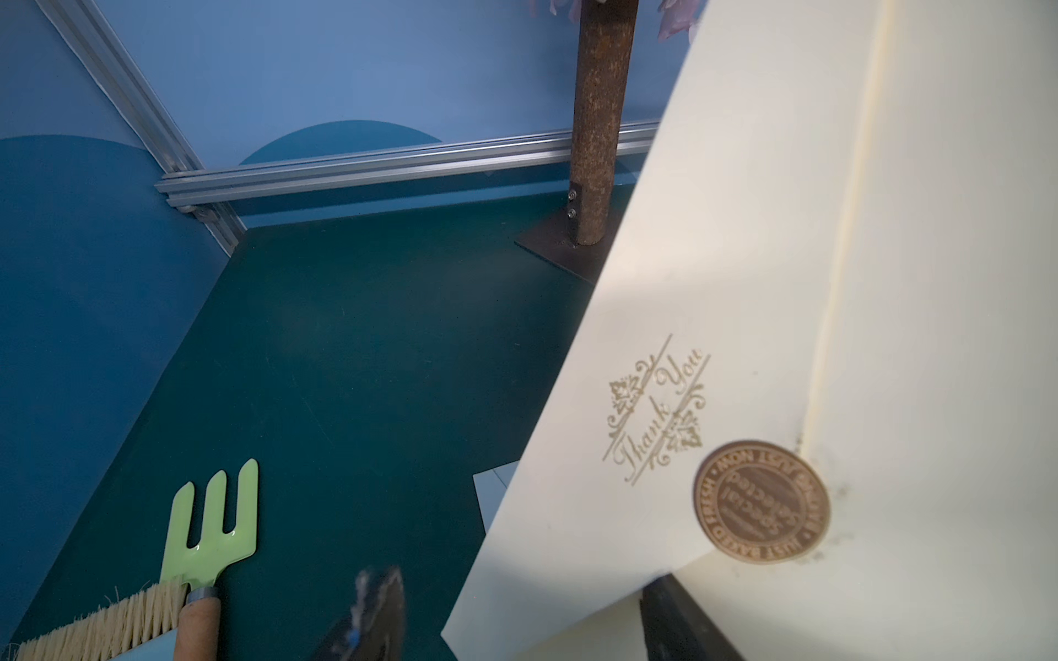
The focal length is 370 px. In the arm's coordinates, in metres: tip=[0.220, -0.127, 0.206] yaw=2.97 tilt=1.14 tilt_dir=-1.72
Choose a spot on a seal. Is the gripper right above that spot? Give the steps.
Seal: pixel (761, 503)
Where the gripper would land: (522, 571)
Offset right in the picture: about 0.048 m
Offset up in the picture: about 0.004 m
Picture right, in the arm's axes = (cos(yaw), sin(yaw)) = (cos(2.97), sin(2.97)) = (-0.985, 0.171)
Picture up, in the arm's axes = (-sin(yaw), cos(yaw)) = (-0.171, -0.985)
Move = offset right * picture right + offset up * picture up = 0.048 * (-0.985, 0.171) + 0.004 * (-0.171, -0.985) = (-0.048, 0.004) m
Target = tip + move = (0.220, -0.127) + (-0.048, 0.004) = (0.172, -0.123) m
Distance to move = sqrt((-0.048)^2 + 0.004^2) = 0.048 m
Lined up (within 0.02 m)? 0.048 >= 0.02, so no
